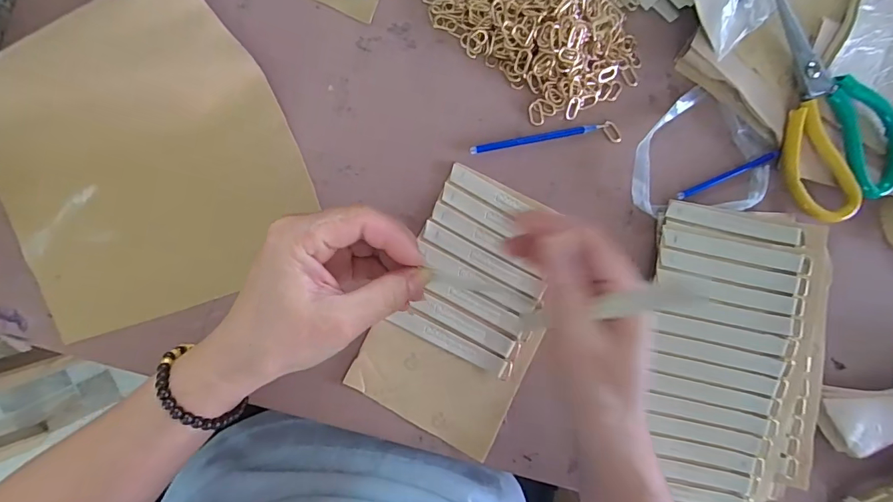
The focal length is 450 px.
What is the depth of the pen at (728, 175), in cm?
36.0
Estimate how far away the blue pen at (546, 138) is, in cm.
33.6
